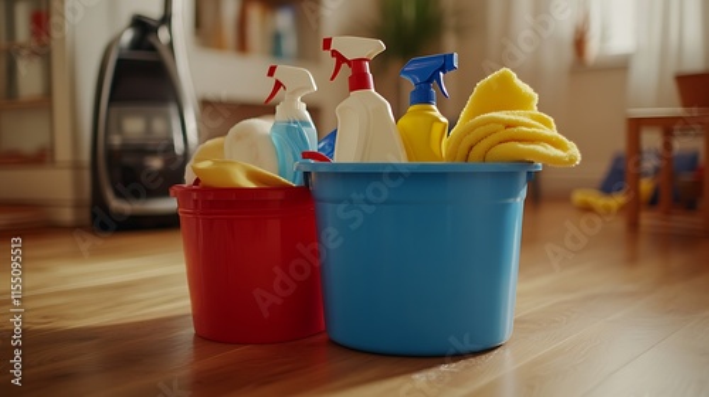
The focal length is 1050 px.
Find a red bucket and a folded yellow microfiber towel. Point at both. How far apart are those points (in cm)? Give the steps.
Red bucket: pixel (251, 263), depth ≈ 141.6 cm
Folded yellow microfiber towel: pixel (506, 126), depth ≈ 135.2 cm
Difference across the image ≈ 37.8 cm
Depth difference = 141.6 − 135.2 = 6.4 cm
Straight-line distance = √(difference across the image² + depth difference²) = √(37.8² + 6.4²) = 38.3 cm
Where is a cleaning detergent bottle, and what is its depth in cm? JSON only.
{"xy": [363, 107], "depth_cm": 138.8}
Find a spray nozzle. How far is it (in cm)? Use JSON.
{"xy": [353, 57], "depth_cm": 142.2}
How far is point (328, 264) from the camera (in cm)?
140.7
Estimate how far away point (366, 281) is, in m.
1.36
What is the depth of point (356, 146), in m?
1.38
